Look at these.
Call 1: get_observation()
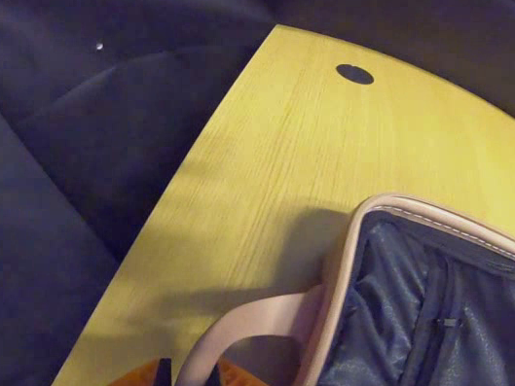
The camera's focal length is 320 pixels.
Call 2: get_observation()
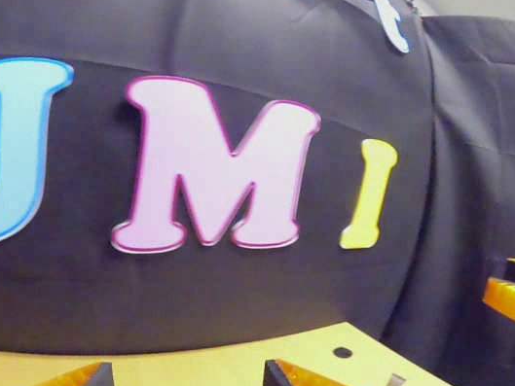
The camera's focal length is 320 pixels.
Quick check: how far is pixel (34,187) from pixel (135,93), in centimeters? 21.9
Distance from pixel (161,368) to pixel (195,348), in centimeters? 9.3
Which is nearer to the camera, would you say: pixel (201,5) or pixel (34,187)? pixel (34,187)
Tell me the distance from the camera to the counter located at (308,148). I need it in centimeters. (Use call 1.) 31.6
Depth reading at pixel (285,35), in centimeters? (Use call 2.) 55.1
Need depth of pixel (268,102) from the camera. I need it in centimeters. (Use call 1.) 35.9
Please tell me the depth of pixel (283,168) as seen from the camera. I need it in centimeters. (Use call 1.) 29.5
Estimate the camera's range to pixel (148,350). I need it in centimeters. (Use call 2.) 53.3
